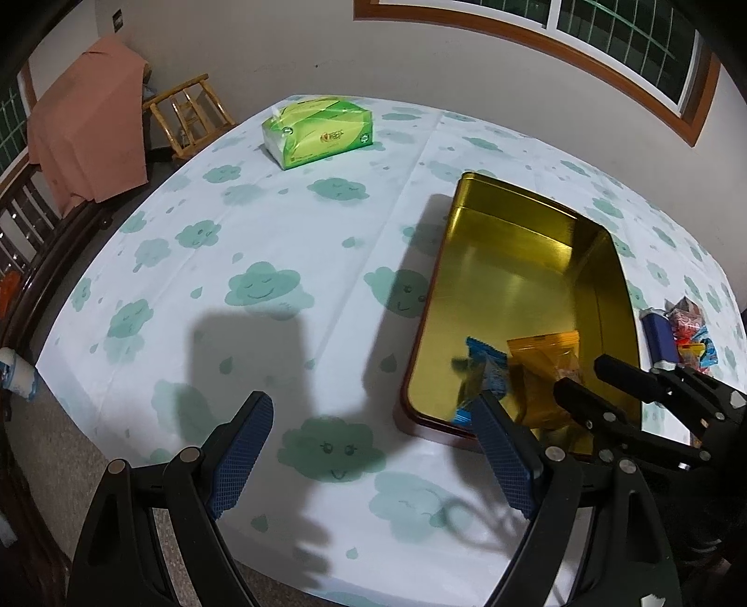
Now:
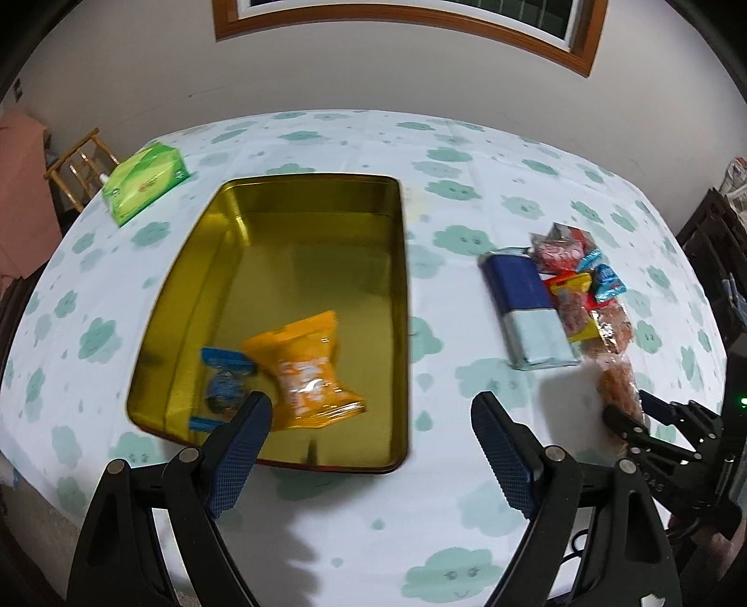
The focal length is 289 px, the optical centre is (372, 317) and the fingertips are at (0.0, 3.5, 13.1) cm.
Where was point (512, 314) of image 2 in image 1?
[661, 364]
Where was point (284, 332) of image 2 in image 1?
[547, 340]
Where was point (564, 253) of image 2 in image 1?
[691, 324]
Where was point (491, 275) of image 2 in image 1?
[649, 329]
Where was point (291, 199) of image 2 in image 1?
[508, 209]
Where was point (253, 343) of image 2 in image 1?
[519, 345]
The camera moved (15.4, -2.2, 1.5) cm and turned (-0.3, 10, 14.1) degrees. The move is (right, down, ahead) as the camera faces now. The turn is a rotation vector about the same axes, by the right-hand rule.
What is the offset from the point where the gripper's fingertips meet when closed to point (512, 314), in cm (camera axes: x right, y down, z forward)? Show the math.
In image 1: (661, 364)
Lens distortion: too large to triangulate
Depth ~ 21.3 cm
Right of the camera ~ 11.2 cm
Down from the camera ~ -0.2 cm
From the fingertips = (right, down, depth) - fingertips = (11.2, -0.2, 21.3) - (0.0, 3.5, 13.1) = (11.2, -3.7, 8.2) cm
Between the fingers? no
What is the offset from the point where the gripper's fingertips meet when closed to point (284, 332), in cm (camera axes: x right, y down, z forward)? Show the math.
In image 1: (547, 340)
Lens distortion: too large to triangulate
Depth ~ 18.6 cm
Right of the camera ~ -5.9 cm
Down from the camera ~ 1.0 cm
From the fingertips = (right, down, depth) - fingertips = (-5.9, 1.0, 18.6) - (0.0, 3.5, 13.1) = (-5.9, -2.5, 5.5) cm
Between the fingers? no
